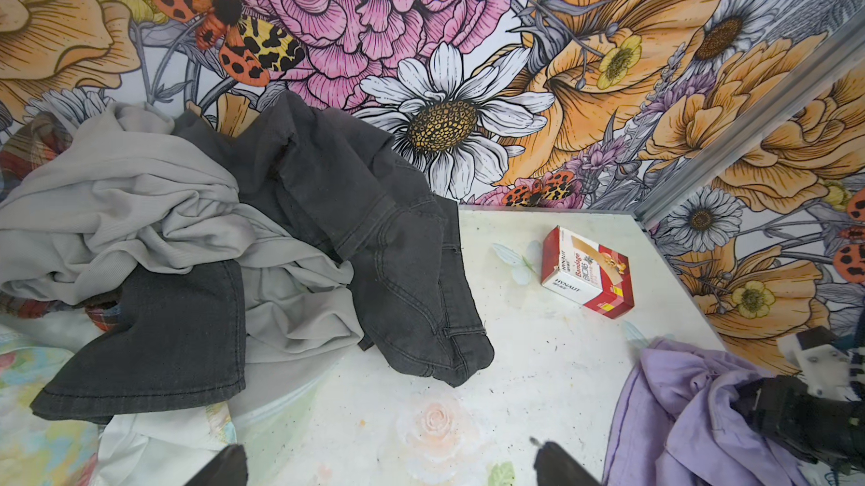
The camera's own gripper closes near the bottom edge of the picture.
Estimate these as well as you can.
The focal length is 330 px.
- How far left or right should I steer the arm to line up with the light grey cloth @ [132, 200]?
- Seen from the wrist camera, the light grey cloth @ [132, 200] is offset from the fingertips by 209 millimetres to the left.
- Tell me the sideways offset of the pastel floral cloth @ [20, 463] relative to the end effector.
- The off-center distance of the pastel floral cloth @ [20, 463] from the gripper centerline is 298 millimetres to the left.
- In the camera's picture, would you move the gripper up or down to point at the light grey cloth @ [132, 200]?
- To face the light grey cloth @ [132, 200] head-on, the arm should shift in its camera frame up.
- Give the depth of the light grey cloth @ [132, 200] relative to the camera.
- Measured from the camera, the light grey cloth @ [132, 200] is 264 millimetres away.
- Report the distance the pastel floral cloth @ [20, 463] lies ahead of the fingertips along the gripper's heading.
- Looking down the gripper's axis, the fingertips are behind the pastel floral cloth @ [20, 463] by 113 millimetres.
